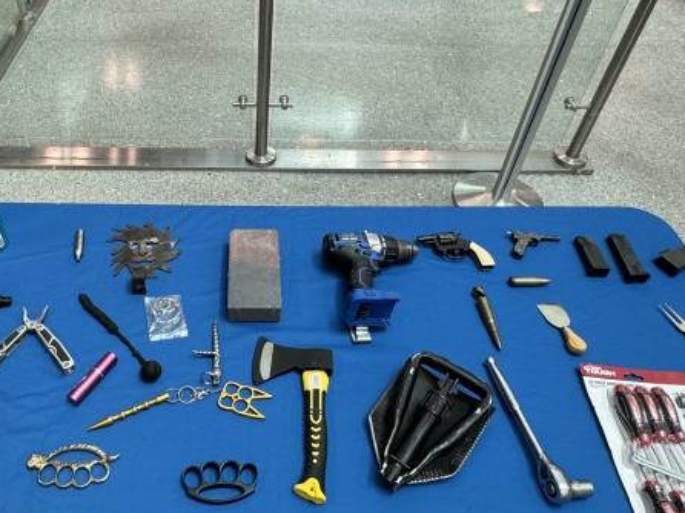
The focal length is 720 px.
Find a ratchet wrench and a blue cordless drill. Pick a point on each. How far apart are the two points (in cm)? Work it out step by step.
Ratchet wrench: pixel (541, 460), depth ≈ 107.3 cm
Blue cordless drill: pixel (363, 277), depth ≈ 129.5 cm
Difference in the image plane ≈ 34.3 cm
Depth difference = 129.5 - 107.3 = 22.2 cm
Distance = sqrt(difference in the image plane^2 + depth difference^2) = sqrt(34.3^2 + 22.2^2) = 40.9 cm
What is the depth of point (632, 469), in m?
1.075
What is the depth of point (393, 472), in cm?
105.1
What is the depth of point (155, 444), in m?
1.111
